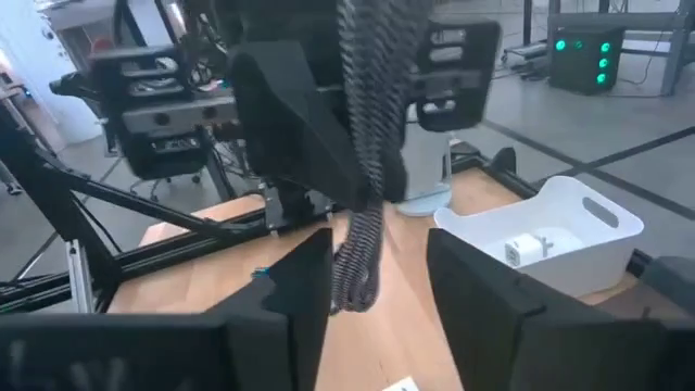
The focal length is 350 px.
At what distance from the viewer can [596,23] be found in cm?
326.8

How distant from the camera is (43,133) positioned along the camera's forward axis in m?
3.996

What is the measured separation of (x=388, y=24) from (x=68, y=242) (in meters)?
0.677

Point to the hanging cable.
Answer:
(369, 130)

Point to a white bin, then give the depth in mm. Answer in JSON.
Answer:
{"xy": [565, 222], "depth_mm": 496}

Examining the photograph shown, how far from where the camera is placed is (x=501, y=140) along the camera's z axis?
110.60 inches

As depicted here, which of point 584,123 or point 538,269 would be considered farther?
point 584,123

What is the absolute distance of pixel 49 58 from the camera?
3.788 meters

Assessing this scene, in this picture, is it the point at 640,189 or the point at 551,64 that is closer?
the point at 640,189

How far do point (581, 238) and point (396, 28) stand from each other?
502 millimetres

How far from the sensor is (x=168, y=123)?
15.8cm

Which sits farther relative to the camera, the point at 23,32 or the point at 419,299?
the point at 23,32

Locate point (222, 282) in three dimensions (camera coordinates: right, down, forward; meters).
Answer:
(-0.200, 0.140, 0.570)

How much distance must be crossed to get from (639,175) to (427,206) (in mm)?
2157

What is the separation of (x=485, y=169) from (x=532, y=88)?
3.623 m

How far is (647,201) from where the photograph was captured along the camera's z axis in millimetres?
1879

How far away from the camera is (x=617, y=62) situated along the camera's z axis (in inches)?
125.17

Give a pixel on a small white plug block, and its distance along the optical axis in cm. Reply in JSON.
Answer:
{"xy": [529, 249], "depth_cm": 44.8}

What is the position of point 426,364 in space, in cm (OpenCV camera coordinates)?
(8.6, 18.1, 37.8)

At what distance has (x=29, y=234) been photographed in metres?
2.844
